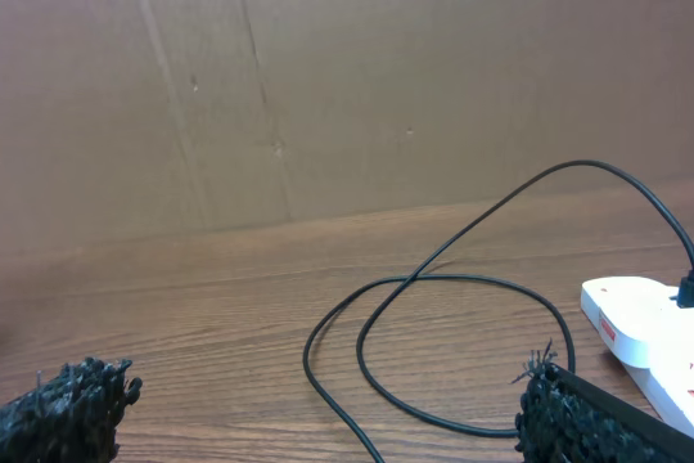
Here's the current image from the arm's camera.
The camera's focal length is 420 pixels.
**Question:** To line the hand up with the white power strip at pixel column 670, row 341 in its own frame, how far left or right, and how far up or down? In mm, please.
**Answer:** right 213 mm, down 100 mm

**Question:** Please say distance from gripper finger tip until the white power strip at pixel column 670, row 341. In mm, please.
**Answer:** 272 mm

